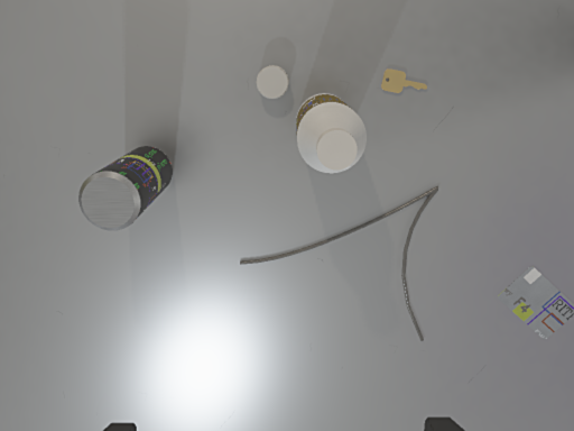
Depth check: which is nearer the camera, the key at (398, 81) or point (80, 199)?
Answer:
point (80, 199)
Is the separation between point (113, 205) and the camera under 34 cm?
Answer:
no
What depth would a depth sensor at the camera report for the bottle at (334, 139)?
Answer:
38.5 cm
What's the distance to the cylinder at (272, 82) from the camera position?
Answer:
51.8 cm
